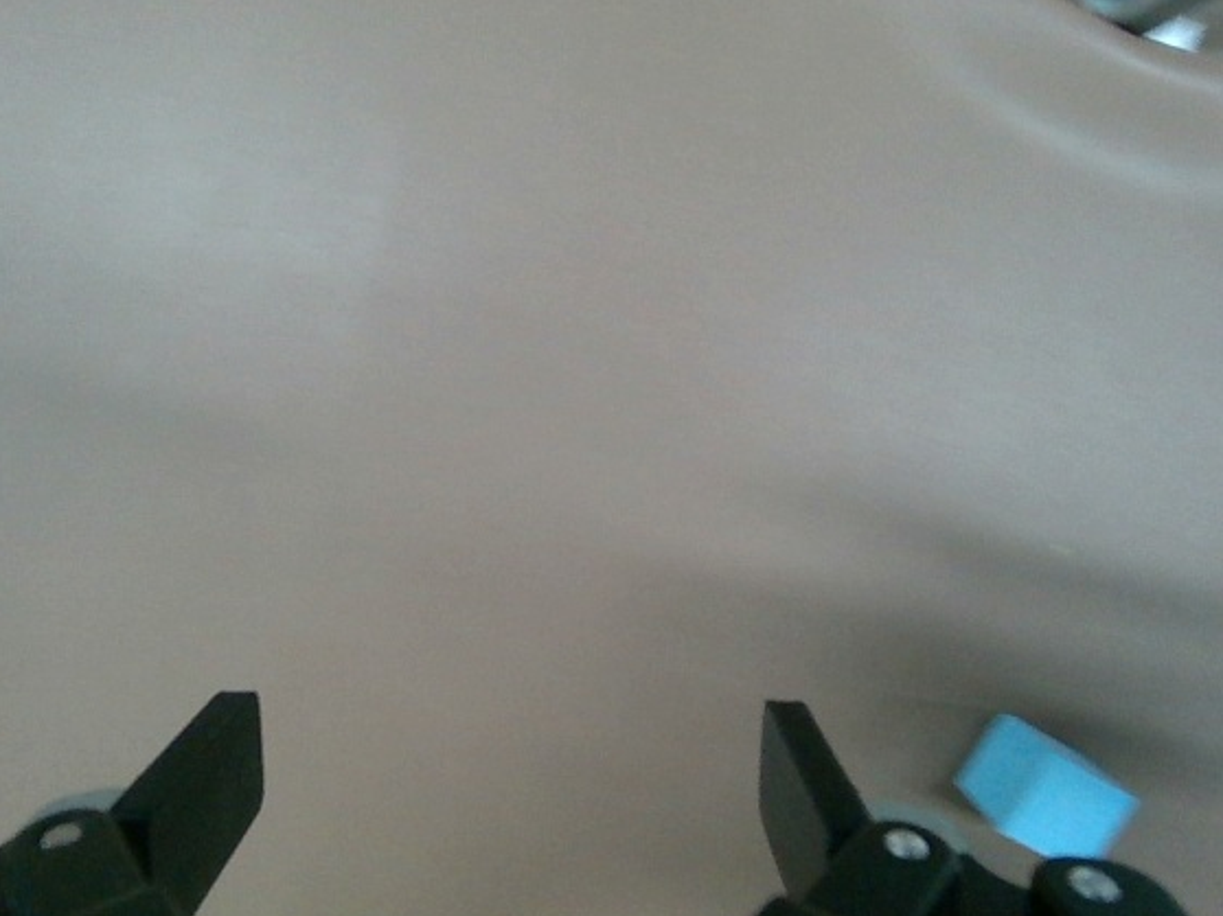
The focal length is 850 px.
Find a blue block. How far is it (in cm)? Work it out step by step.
Pixel: (1042, 783)
Edge pixels: (1015, 842), (1071, 750)
Size in pixels = √((1071 - 1015)² + (842 - 750)²) = 108 px
Real size ≈ 6.6 cm
Distance = focal length · real size / size in pixels = 850 · 6.6 / 108 = 51.9 cm
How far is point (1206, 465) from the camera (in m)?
0.551
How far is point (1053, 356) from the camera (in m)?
0.545
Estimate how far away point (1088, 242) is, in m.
0.538
